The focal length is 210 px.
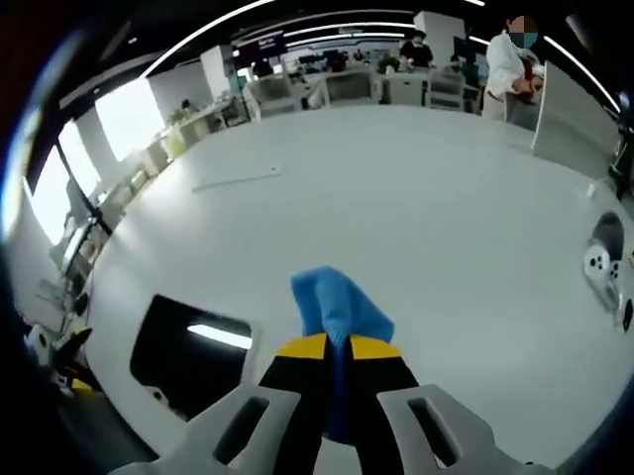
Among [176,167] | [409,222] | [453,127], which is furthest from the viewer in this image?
[176,167]

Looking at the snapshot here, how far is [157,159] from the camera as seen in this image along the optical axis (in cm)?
296.6

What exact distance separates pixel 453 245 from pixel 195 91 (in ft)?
20.723

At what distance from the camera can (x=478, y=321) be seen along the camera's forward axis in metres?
0.180

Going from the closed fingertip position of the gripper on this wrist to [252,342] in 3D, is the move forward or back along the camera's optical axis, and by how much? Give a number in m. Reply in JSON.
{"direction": "forward", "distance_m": 0.075}

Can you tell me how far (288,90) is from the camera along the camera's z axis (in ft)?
5.129

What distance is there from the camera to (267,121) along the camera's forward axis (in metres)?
0.818

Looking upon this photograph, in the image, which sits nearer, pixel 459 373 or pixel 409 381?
pixel 409 381

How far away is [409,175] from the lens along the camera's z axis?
0.369 m

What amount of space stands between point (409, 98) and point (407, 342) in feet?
9.079

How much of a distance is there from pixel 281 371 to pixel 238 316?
194mm

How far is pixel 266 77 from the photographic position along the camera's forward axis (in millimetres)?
1397

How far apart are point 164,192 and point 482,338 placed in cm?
87.1

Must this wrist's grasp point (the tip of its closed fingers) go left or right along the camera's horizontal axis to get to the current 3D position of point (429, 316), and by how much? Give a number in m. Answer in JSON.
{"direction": "right", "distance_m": 0.099}

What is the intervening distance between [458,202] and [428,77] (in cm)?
259.0

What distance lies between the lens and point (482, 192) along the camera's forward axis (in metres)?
0.314

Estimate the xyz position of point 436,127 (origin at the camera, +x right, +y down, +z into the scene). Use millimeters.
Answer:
(357, -383, 549)

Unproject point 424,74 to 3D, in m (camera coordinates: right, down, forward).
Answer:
(1.205, -2.111, 1.776)

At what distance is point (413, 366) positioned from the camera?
168 mm

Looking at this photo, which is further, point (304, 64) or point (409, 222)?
point (304, 64)

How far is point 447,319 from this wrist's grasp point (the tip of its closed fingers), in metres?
0.138

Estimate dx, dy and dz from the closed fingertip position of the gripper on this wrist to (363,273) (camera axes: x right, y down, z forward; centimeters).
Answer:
(3.1, -1.8, 12.1)

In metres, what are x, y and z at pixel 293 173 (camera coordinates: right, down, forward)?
(-0.075, -0.149, 0.430)

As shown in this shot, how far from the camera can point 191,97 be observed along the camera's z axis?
3.551 metres

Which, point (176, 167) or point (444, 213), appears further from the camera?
point (176, 167)

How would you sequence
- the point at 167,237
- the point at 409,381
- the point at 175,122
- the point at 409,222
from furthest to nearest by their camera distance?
the point at 175,122 > the point at 167,237 > the point at 409,222 > the point at 409,381

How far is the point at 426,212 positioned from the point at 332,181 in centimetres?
18.3
